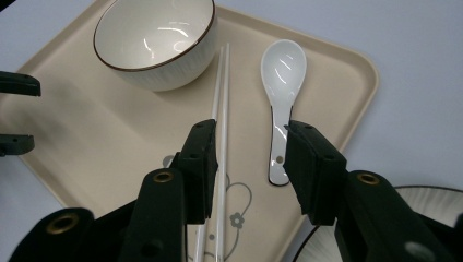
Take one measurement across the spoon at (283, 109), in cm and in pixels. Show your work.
Actual size ≈ 13.5 cm
Edge pixels: (283, 39), (283, 185)
Size in pixels = 185 - 39 = 146 px
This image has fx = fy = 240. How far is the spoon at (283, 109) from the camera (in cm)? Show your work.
Distance from the camera = focal length × actual size / size in pixels = 240 × 13.5 / 146 = 22.2 cm
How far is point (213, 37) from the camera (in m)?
0.207
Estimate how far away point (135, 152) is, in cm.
23.2
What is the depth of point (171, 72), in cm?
19.7
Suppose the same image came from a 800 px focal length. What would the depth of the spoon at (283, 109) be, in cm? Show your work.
Distance from the camera = focal length × actual size / size in pixels = 800 × 13.5 / 146 = 74.0 cm
